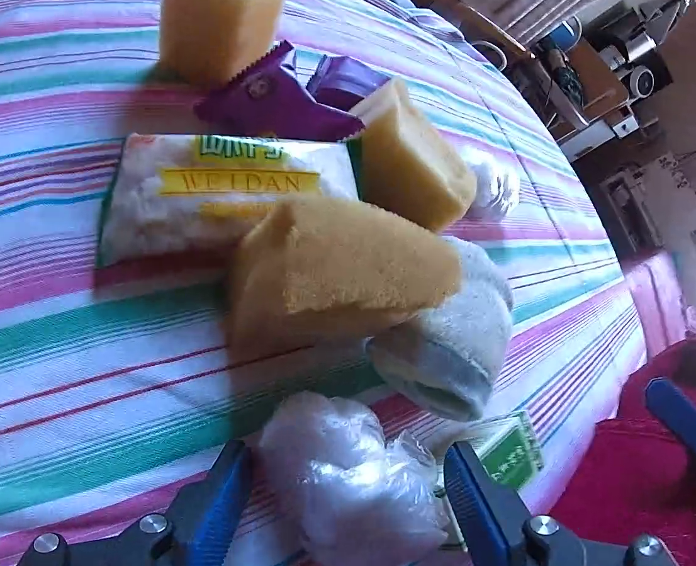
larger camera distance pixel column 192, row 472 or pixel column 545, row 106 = pixel column 545, row 106
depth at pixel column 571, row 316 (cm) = 31.2
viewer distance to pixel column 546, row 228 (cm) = 36.2
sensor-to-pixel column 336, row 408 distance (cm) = 11.2
